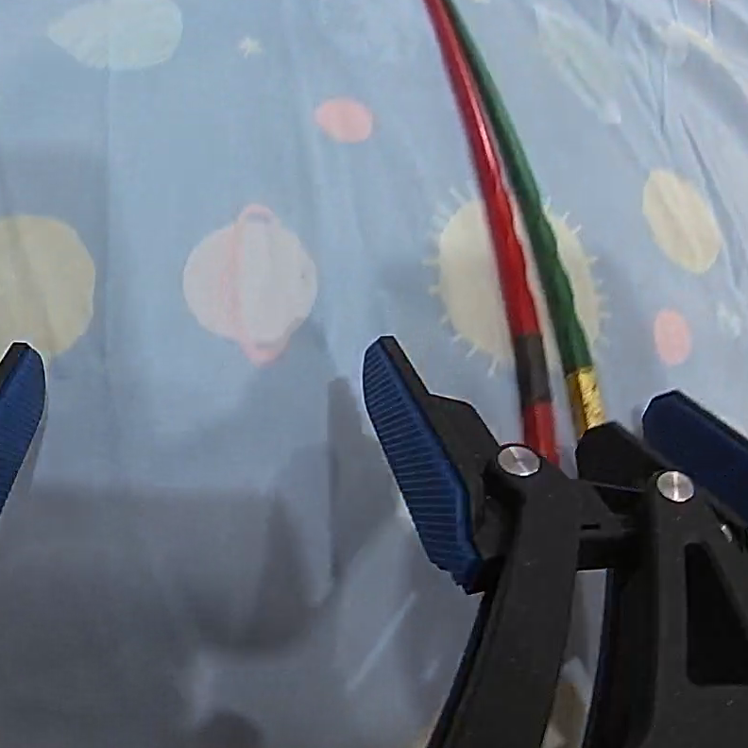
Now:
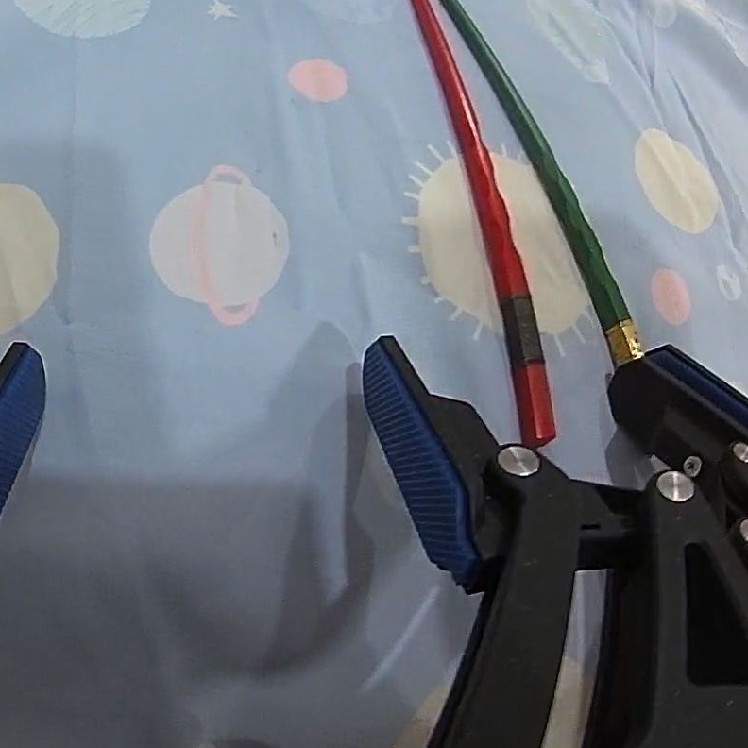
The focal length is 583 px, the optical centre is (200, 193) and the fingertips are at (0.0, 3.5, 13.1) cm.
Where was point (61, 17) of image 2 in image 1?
[93, 48]
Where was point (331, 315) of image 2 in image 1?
[354, 353]
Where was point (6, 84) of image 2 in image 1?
[38, 115]
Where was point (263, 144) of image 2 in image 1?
[290, 184]
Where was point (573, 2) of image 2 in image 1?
[588, 40]
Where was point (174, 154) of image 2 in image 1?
[204, 192]
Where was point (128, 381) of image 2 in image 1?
[156, 410]
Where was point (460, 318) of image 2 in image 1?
[476, 355]
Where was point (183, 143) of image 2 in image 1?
[215, 181]
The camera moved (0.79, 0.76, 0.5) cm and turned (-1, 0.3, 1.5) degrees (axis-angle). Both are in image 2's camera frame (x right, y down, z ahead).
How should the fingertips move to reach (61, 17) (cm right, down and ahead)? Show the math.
Match in image 1: (93, 48)
Lens distortion: too large to triangulate
Estimated depth: about 18.9 cm
Right of the camera: about -4.7 cm
Down from the camera: about -6.0 cm
From the fingertips = (right, down, depth) - fingertips = (-4.7, -6.0, 18.9) - (0.0, 3.5, 13.1) = (-4.7, -9.5, 5.8) cm
Between the fingers? no
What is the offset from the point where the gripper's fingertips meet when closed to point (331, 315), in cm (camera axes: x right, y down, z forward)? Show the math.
Match in image 1: (354, 353)
Lens distortion: too large to triangulate
Estimated depth: about 13.6 cm
Right of the camera: about 3.2 cm
Down from the camera: about 3.0 cm
From the fingertips = (right, down, depth) - fingertips = (3.2, 3.0, 13.6) - (0.0, 3.5, 13.1) = (3.2, -0.5, 0.5) cm
Between the fingers? maybe
